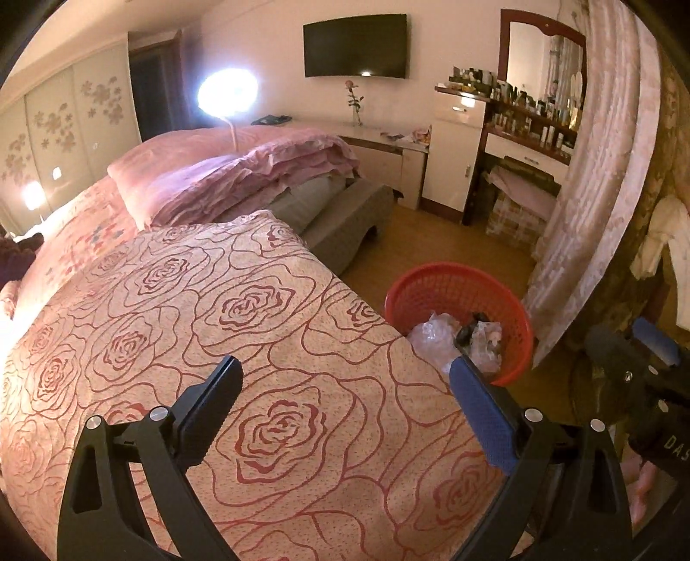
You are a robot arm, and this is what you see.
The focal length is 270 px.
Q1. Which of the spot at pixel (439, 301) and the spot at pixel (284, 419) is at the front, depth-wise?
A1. the spot at pixel (284, 419)

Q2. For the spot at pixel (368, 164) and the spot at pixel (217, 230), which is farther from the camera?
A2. the spot at pixel (368, 164)

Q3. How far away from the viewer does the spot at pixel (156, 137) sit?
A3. 145.1 centimeters

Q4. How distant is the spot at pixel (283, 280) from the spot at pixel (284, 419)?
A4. 15.3 centimeters

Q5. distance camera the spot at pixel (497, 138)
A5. 101.3 centimeters

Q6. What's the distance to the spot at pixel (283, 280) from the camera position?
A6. 28.6 centimeters

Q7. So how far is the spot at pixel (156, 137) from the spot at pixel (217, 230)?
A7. 201.2 centimeters

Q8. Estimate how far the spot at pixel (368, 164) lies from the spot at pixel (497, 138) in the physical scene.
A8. 82.8 centimeters

